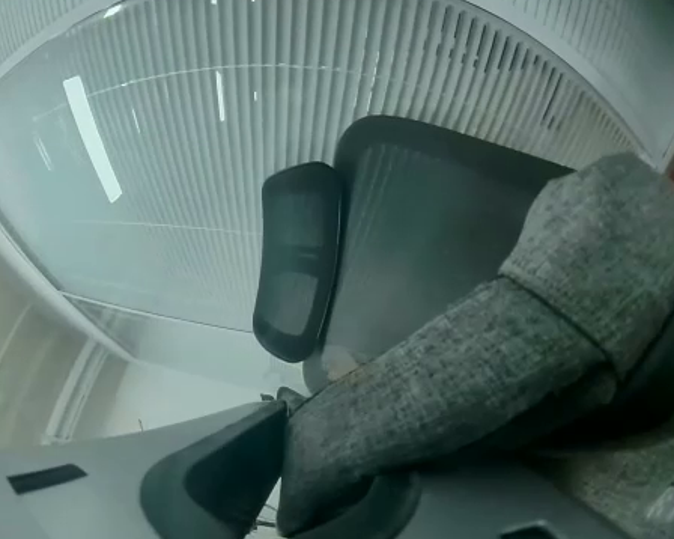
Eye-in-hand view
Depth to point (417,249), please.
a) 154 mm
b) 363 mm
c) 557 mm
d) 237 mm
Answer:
b
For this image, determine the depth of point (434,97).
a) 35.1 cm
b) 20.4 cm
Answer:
a
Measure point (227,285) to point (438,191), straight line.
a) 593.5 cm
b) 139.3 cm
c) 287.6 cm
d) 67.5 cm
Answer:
d
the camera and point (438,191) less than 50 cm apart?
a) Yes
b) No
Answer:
a
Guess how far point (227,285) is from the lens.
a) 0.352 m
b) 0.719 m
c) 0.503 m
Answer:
b
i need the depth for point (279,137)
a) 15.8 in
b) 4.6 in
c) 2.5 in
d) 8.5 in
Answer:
a
